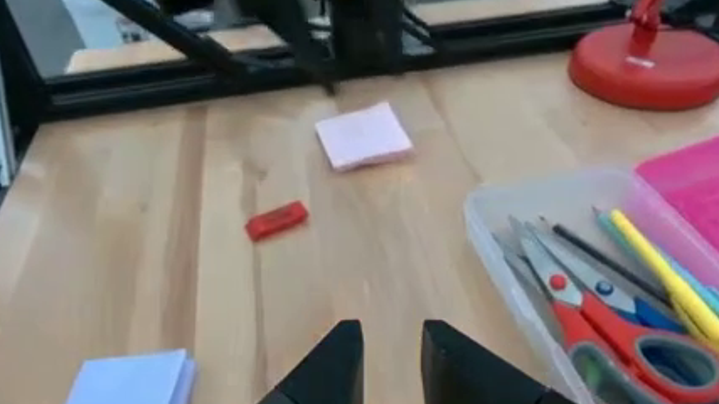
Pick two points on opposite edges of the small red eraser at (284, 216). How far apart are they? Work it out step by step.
Actual span ≈ 5.0 cm
Edges: (247, 232), (305, 208)
Span in the image = sqrt((305 - 247)^2 + (232 - 208)^2) = 63 px
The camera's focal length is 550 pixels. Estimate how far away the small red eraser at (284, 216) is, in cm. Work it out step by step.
Depth = focal length * actual span / span in the image = 550 * 5.0 / 63 = 43.7 cm
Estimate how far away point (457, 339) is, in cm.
9.5
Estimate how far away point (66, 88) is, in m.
0.60
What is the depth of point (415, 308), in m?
0.37
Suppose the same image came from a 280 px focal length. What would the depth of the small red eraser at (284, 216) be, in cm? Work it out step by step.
Depth = focal length * actual span / span in the image = 280 * 5.0 / 63 = 22.2 cm
